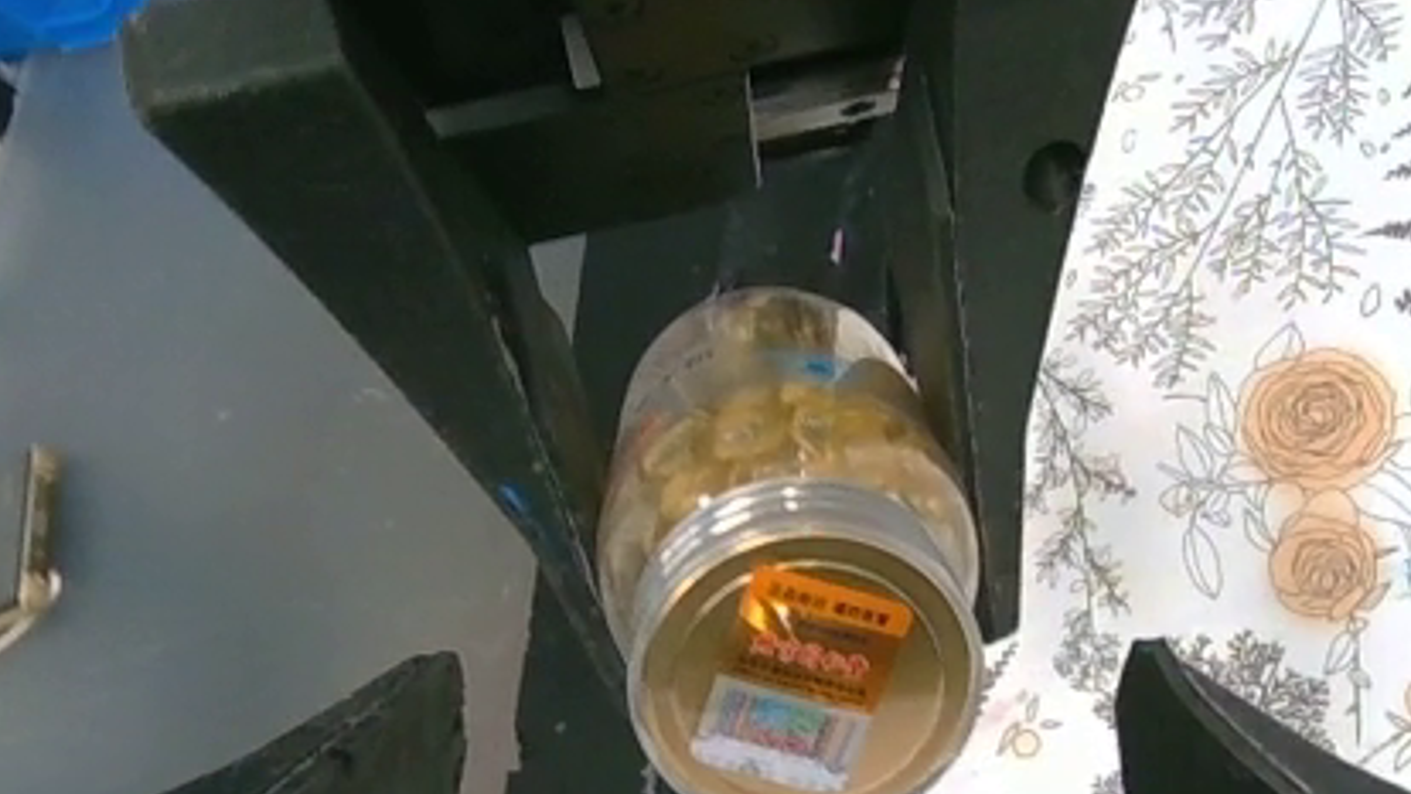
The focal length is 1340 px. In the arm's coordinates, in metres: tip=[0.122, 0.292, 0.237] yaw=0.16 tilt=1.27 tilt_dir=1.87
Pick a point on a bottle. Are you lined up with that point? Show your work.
Bottle: pixel (789, 550)
Spot straight below the gripper: (793, 684)
Error right in the picture ~ 0.005 m
Error up in the picture ~ 0.011 m
Picture right, in the arm's axes = (cos(yaw), sin(yaw)) = (cos(0.16), sin(0.16)) = (0.987, 0.159)
Picture up, in the arm's axes = (-sin(yaw), cos(yaw)) = (-0.159, 0.987)
Move = error right * picture right + error up * picture up = 0.005 * (0.987, 0.159) + 0.011 * (-0.159, 0.987) = (0.003, 0.012) m
Goal = tip + move = (0.122, 0.292) + (0.003, 0.012) = (0.125, 0.304) m
Distance to move = sqrt(0.003**2 + 0.012**2) = 0.012 m
Lined up (within 0.02 m)? 0.012 < 0.02, so yes
